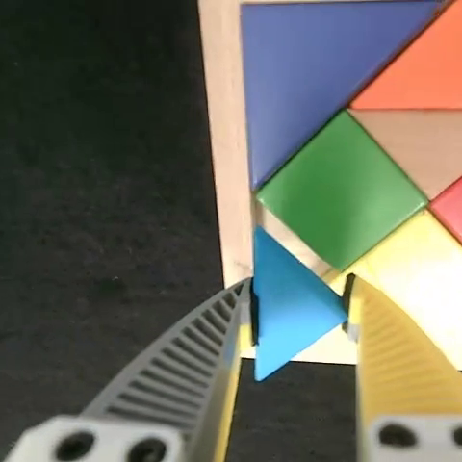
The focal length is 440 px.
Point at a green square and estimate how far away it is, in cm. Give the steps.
Position in the image: (341, 189)
Opposite edges: (298, 237), (387, 154)
Size in the image = sqrt((387 - 298)**2 + (237 - 154)**2) = 122 px
Actual size ~ 3.6 cm
Distance = focal length * actual size / size in the image = 440 * 3.6 / 122 = 13.0 cm
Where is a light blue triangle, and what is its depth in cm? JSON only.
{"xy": [286, 308], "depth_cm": 11.4}
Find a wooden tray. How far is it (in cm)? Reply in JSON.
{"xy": [216, 144], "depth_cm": 12.4}
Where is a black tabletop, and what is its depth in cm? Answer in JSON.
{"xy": [109, 192], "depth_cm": 13.9}
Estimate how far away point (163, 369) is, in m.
0.089
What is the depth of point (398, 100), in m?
0.113
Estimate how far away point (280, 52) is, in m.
0.111
